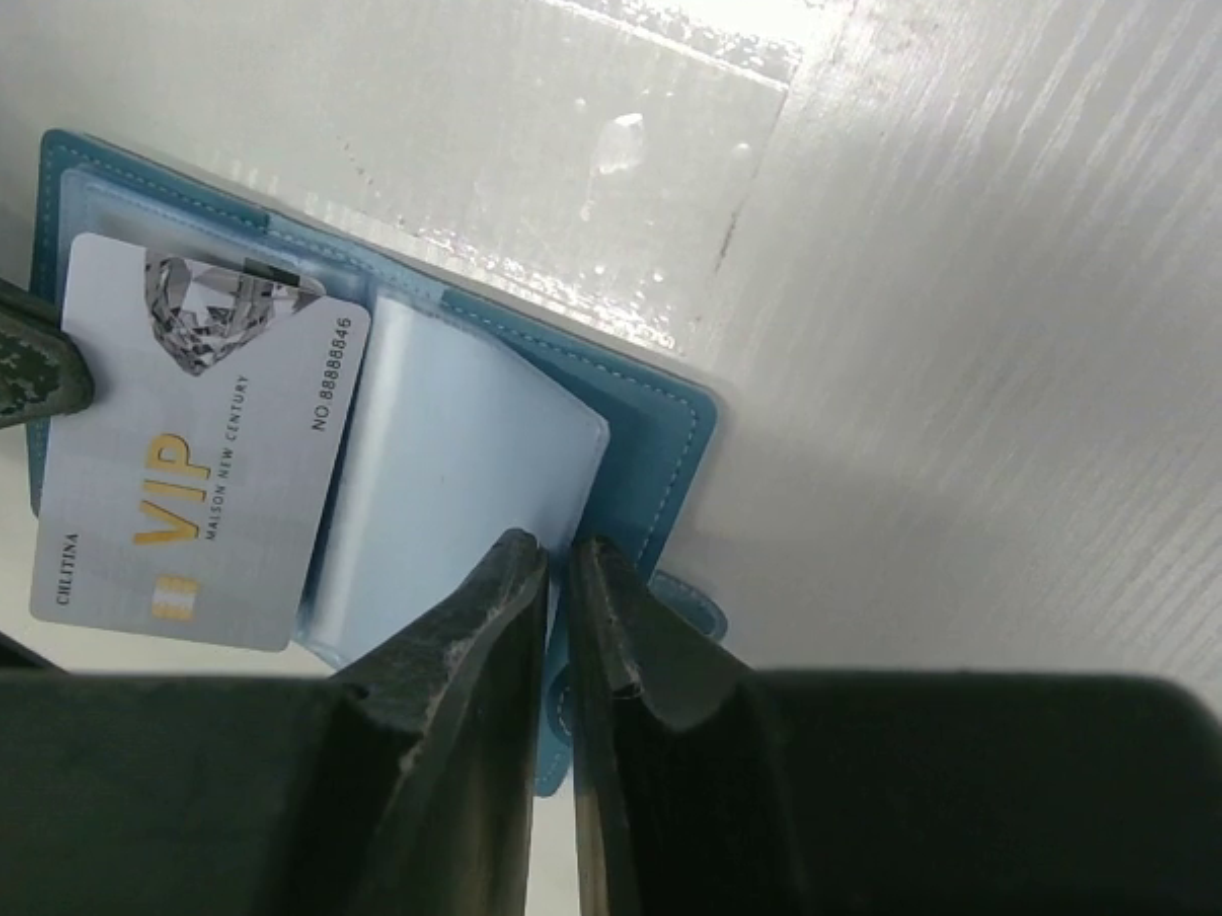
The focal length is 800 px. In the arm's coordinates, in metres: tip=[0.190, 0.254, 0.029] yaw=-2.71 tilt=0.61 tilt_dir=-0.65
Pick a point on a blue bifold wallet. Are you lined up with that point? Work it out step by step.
Blue bifold wallet: at (495, 420)
Going straight down, the gripper lands at: (568, 545)
Error right in the image ≈ -0.017 m
Error up in the image ≈ 0.022 m
Image right, in the arm's axes = (cos(yaw), sin(yaw)) = (cos(-2.71), sin(-2.71)) = (-0.908, -0.418)
Image up, in the arm's axes = (-sin(yaw), cos(yaw)) = (0.418, -0.908)
Move = error right × image right + error up × image up = -0.017 × (-0.908, -0.418) + 0.022 × (0.418, -0.908) = (0.025, -0.013) m
Goal = tip + move = (0.190, 0.254) + (0.025, -0.013) = (0.215, 0.241) m
Distance to move = √(0.025² + (-0.013)²) = 0.028 m
Lined up (within 0.02 m)? 0.028 ≥ 0.02, so no
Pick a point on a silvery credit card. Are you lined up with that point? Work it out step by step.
Silvery credit card: at (183, 491)
Going straight down, the gripper lands at: (568, 545)
Error right in the image ≈ -0.081 m
Error up in the image ≈ 0.005 m
Image right, in the arm's axes = (cos(yaw), sin(yaw)) = (cos(-2.71), sin(-2.71)) = (-0.908, -0.418)
Image up, in the arm's axes = (-sin(yaw), cos(yaw)) = (0.418, -0.908)
Move = error right × image right + error up × image up = -0.081 × (-0.908, -0.418) + 0.005 × (0.418, -0.908) = (0.076, 0.029) m
Goal = tip + move = (0.190, 0.254) + (0.076, 0.029) = (0.266, 0.283) m
Distance to move = √(0.076² + 0.029²) = 0.081 m
Lined up (within 0.02 m)? 0.081 ≥ 0.02, so no
